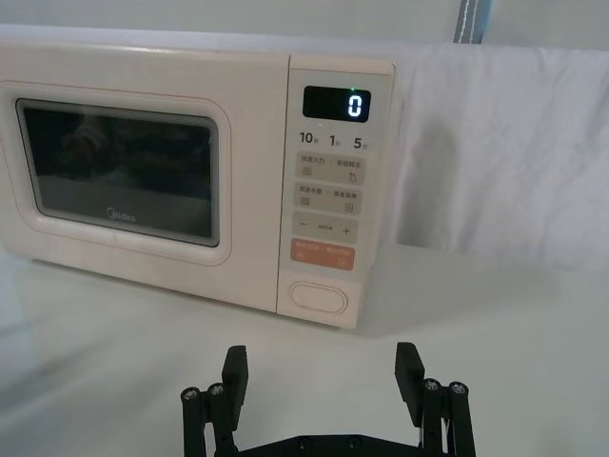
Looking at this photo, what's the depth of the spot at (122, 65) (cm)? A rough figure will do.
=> Roughly 32 cm.
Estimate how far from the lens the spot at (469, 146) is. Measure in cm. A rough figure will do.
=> Roughly 60 cm.
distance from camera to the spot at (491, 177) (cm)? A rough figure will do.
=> Roughly 61 cm.
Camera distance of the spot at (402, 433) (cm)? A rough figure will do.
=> Roughly 28 cm.
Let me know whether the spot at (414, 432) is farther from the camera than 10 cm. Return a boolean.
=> True
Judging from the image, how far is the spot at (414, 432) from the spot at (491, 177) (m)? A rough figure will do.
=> Roughly 0.46 m.
